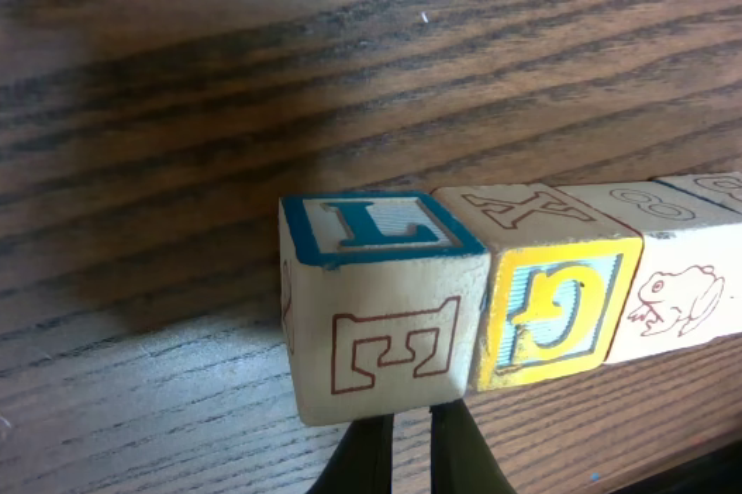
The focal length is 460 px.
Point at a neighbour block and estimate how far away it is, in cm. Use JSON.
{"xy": [383, 261], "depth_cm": 6.5}
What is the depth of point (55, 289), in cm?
8.0
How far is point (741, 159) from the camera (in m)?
0.123
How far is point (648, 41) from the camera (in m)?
0.097
